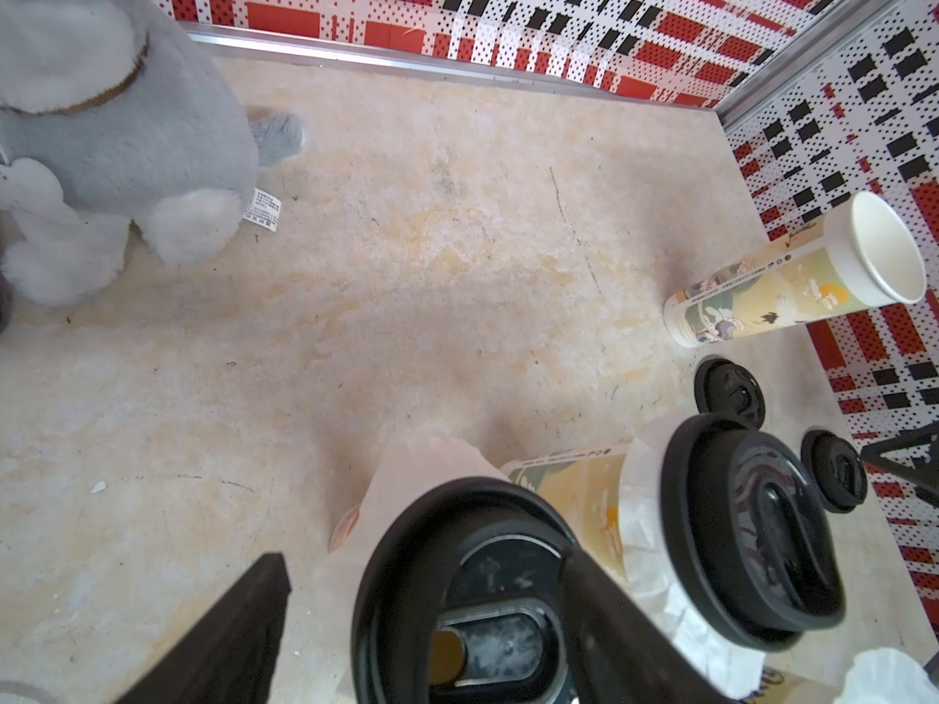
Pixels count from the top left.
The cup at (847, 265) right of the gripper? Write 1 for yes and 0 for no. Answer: 1
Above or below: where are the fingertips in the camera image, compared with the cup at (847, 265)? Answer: below
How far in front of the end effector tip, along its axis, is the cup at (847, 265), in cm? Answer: 22.8 cm
